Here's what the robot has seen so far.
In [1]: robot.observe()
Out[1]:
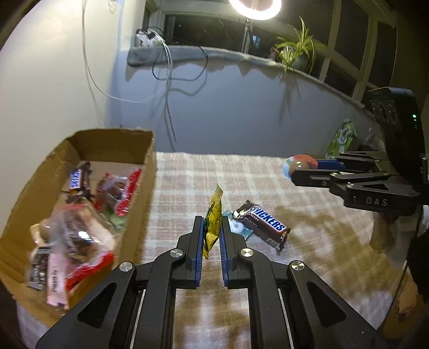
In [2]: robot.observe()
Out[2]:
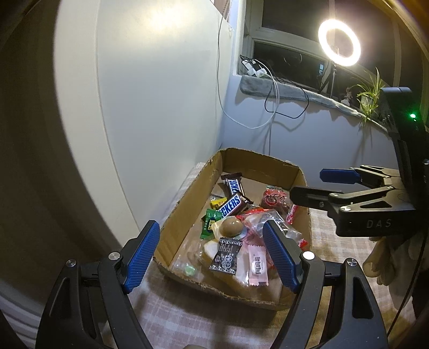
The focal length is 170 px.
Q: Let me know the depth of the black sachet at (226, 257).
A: 162 mm
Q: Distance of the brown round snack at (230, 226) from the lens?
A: 196 mm
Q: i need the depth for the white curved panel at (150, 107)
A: 170 mm
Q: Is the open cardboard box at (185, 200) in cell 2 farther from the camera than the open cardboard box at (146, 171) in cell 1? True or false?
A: true
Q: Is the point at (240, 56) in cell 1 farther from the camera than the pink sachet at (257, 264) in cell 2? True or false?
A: true
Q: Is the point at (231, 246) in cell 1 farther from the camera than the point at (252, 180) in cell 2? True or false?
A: false
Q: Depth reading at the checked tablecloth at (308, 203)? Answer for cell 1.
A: 247 mm
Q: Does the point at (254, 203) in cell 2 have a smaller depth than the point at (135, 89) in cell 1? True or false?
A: true
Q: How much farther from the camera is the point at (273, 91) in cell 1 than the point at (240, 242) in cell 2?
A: 413 mm
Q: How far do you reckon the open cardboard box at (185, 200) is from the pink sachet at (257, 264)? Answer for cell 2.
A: 124 mm
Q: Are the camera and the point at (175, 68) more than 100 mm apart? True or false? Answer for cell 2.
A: true
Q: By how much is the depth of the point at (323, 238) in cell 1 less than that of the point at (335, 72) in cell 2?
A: 331 mm
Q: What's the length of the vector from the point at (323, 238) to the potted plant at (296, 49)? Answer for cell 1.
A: 705 mm
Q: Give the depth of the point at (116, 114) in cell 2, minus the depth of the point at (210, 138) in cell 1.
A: -600 mm
